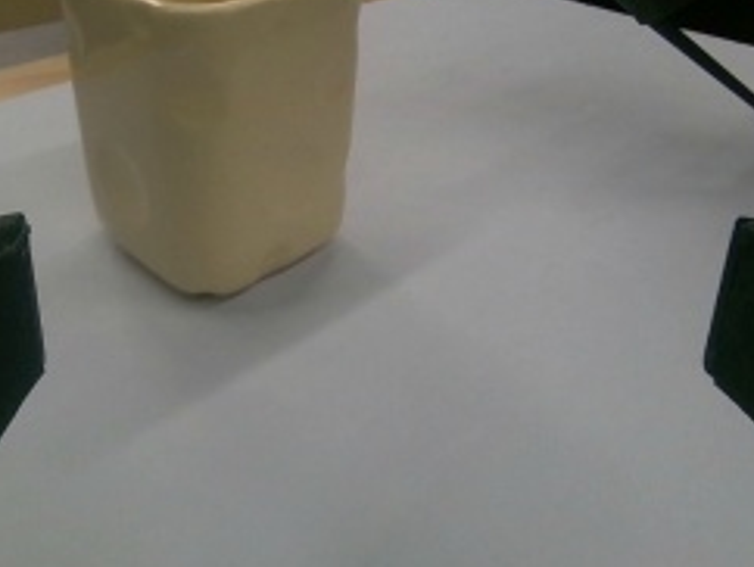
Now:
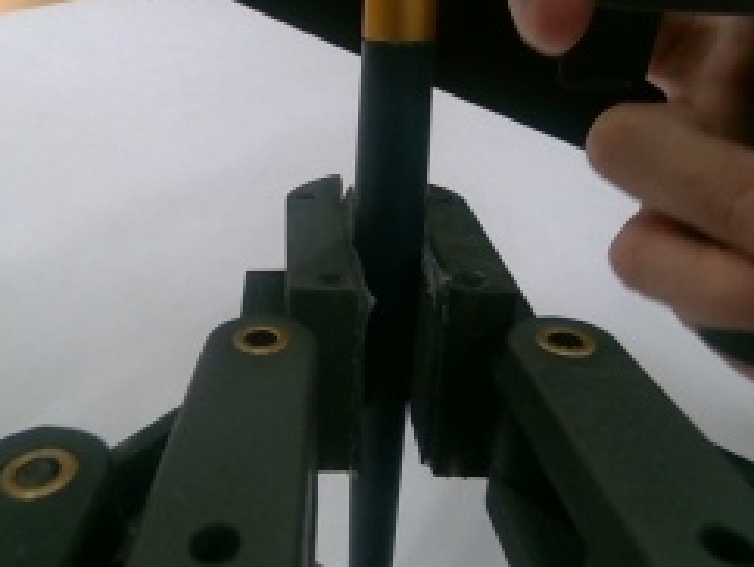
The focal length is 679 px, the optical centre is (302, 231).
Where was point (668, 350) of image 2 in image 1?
out of view
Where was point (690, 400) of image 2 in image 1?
out of view
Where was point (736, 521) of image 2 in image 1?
on the gripper
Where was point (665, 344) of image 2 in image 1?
out of view
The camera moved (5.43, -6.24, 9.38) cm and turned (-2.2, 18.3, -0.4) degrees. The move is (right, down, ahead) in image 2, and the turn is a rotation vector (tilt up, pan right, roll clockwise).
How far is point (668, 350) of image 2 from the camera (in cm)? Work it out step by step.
Match in image 1: out of view, so can't triangulate
Depth ≈ 30.1 cm
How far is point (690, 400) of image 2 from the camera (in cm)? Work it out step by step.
Match in image 1: out of view, so can't triangulate
Depth ≈ 27.8 cm
